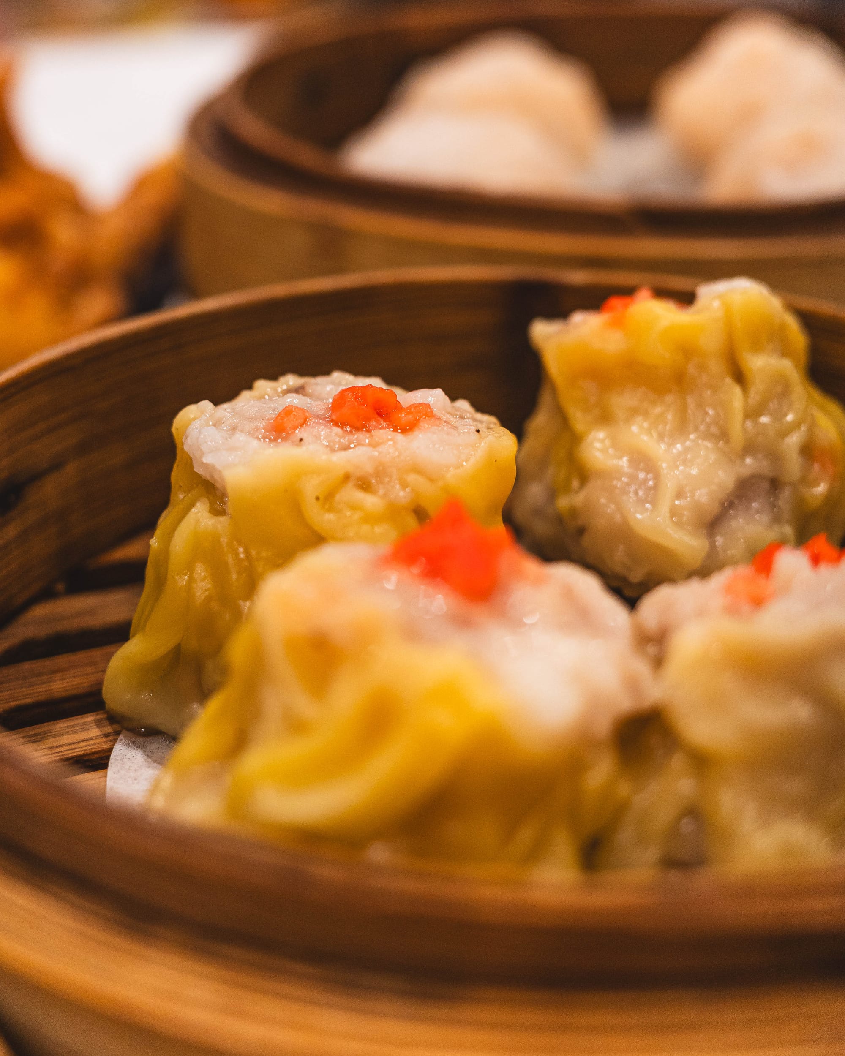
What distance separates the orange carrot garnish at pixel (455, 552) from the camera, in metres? Roughly 0.149 m.
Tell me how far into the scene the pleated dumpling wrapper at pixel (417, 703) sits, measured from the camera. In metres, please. Roughly 0.140 m.
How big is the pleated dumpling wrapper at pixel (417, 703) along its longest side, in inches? Roughly 1.7 in.
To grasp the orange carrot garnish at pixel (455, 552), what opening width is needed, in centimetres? Roughly 1.0 cm.
